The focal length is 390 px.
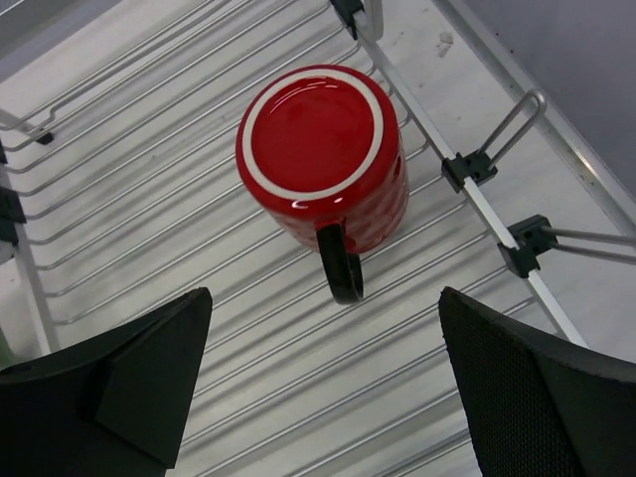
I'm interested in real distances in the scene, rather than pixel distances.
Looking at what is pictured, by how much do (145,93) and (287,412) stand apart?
32.1 cm

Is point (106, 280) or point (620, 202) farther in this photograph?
point (106, 280)

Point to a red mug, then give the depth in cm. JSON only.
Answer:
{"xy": [323, 149], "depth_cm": 18.5}

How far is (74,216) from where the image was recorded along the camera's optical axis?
0.366 m

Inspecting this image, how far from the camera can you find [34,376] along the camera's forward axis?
2.63 inches

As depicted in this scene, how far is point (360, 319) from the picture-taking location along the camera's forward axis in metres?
0.294

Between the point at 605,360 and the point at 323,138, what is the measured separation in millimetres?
143

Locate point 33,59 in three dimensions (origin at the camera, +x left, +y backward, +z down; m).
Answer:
(0.317, -0.418, -0.201)

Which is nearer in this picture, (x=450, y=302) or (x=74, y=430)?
(x=74, y=430)

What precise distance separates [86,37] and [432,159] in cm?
38.3

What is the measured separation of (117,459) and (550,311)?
203mm

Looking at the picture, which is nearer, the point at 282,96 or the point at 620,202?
the point at 282,96

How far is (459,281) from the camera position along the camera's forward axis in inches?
11.23

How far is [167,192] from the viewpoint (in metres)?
0.349

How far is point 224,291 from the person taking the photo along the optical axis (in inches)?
12.59

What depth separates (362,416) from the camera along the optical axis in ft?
0.919

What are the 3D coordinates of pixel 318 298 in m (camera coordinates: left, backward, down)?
(0.006, -0.303, 0.042)

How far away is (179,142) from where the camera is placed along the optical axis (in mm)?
358
